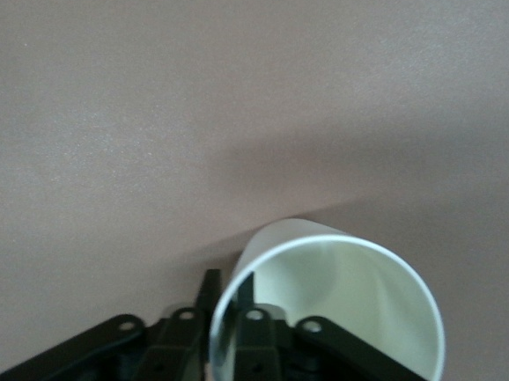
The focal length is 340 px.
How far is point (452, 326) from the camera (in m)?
0.198
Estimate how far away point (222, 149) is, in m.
0.189
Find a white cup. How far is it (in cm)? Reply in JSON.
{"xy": [312, 268], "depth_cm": 18.4}
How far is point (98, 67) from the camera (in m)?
0.186
